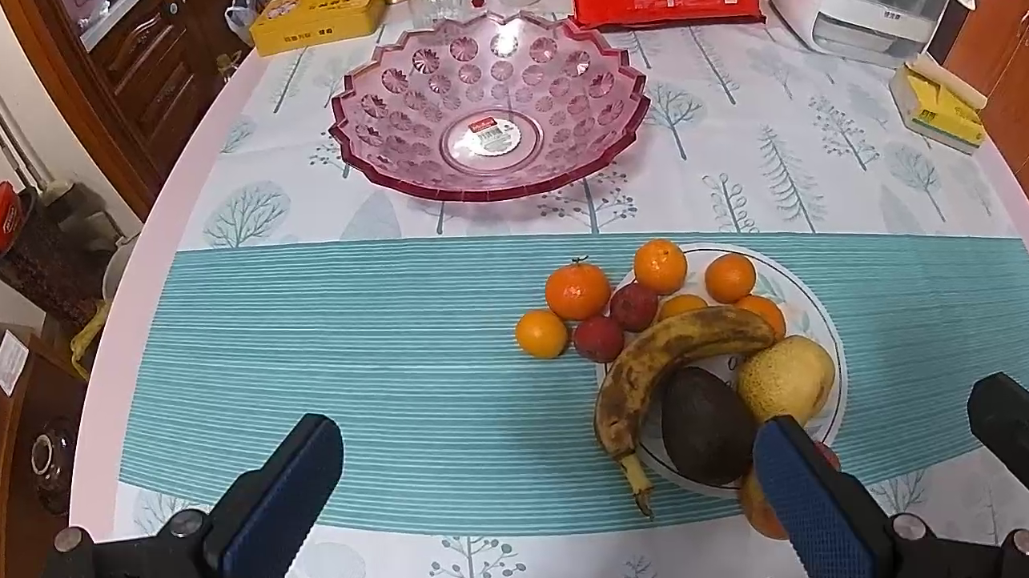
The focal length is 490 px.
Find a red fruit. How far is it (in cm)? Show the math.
Position in the image: (600, 339)
Opposite edges: (573, 339), (624, 339)
Apparent size = 624 - 573 = 51 px
True size ≈ 3.4 cm
Distance from the camera = focal length · true size / apparent size = 490 · 3.4 / 51 = 32.7 cm
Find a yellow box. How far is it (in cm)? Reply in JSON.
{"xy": [343, 10], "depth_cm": 54.1}
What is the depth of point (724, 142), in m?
0.47
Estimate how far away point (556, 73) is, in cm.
47.3
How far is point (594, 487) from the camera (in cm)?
29.7
